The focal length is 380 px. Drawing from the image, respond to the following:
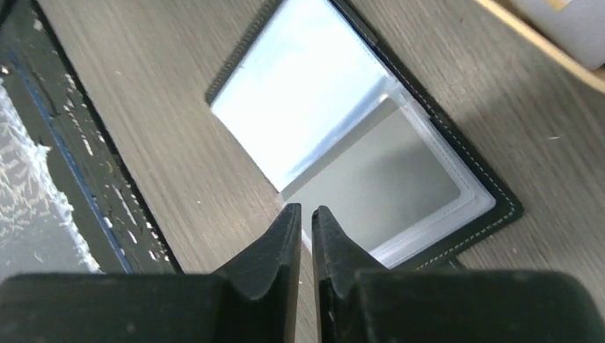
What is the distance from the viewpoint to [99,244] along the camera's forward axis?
0.357 m

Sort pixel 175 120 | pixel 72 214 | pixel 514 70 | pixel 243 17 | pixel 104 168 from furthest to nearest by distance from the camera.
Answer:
pixel 72 214
pixel 104 168
pixel 175 120
pixel 243 17
pixel 514 70

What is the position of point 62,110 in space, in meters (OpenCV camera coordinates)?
(-0.211, -0.054, 0.338)

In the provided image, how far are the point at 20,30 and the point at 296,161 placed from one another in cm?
30.2

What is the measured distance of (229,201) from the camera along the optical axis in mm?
257

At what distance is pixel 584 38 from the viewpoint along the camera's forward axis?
0.404 feet

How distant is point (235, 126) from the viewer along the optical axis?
0.224 metres

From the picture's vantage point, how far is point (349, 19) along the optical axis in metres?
0.176

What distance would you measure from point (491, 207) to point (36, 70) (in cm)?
38.2

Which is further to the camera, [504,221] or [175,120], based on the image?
[175,120]

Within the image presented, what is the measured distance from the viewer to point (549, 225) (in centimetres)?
15.8

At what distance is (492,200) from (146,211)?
10.18 inches

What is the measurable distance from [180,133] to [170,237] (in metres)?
0.089

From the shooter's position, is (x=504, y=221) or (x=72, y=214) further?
(x=72, y=214)

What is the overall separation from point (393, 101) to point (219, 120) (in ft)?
0.388

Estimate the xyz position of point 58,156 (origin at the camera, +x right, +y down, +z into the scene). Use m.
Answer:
(-0.227, -0.014, 0.357)

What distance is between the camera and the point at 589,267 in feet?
0.504

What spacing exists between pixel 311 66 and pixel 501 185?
0.340ft

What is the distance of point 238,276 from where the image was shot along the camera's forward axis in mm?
79

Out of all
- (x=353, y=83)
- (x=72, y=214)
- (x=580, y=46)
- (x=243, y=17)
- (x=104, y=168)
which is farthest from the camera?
(x=72, y=214)

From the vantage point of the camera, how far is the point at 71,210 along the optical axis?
37.0 centimetres

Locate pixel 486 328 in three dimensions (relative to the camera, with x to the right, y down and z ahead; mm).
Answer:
(15, 13, 30)
